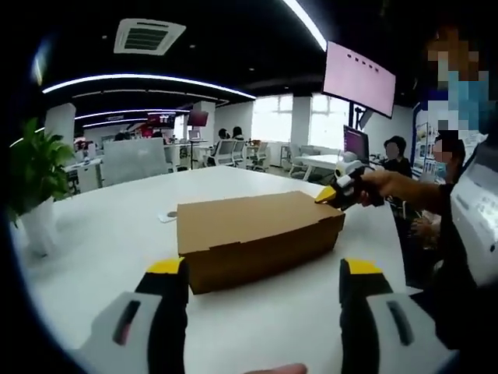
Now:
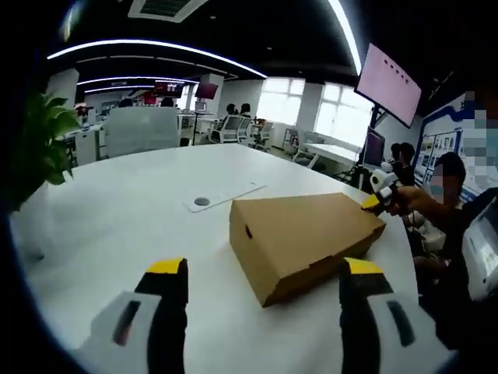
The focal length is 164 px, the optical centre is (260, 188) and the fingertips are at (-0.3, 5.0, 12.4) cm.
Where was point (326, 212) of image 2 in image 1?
[273, 208]
